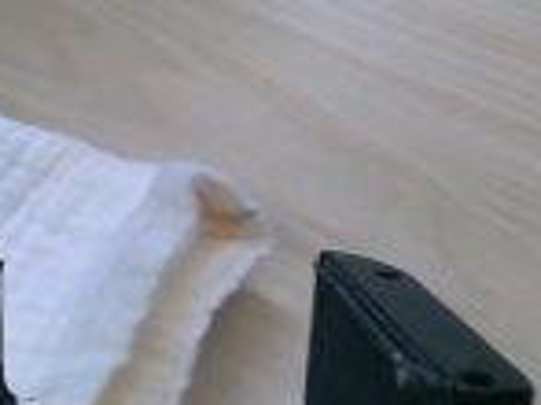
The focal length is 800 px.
Along the viewing direction, how far away is the spot at pixel <141, 134>? In centimetres, please. Round it. Use a full sentence. -> The estimated depth of the spot at pixel <141, 134> from the camera is 24 cm.
Find the real distance, not the image one, between the spot at pixel <476, 373> and the spot at pixel <358, 49>. In centimetres, please. Round it. Use a full sentence. -> The direct distance between the spot at pixel <476, 373> and the spot at pixel <358, 49> works out to 19 cm.
depth of the spot at pixel <476, 373>
In centimetres, please. Round it. Use a full sentence. -> The spot at pixel <476, 373> sits 7 cm from the camera.
the spot at pixel <252, 248> or the spot at pixel <384, 71> nearer to camera
Use a full sentence. -> In the comparison between the spot at pixel <252, 248> and the spot at pixel <384, 71>, the closer to the camera is the spot at pixel <252, 248>.
